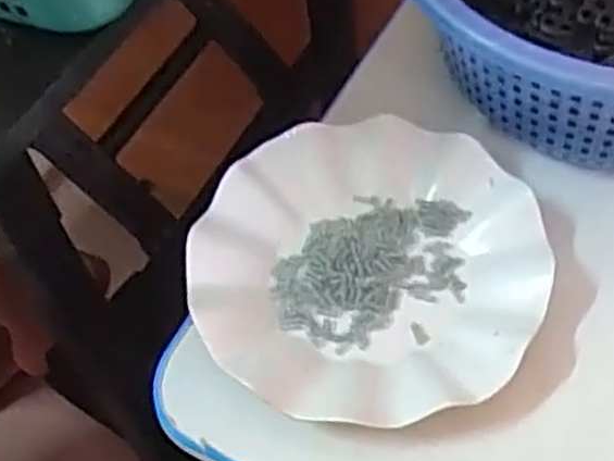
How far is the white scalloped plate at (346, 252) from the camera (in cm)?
45.2
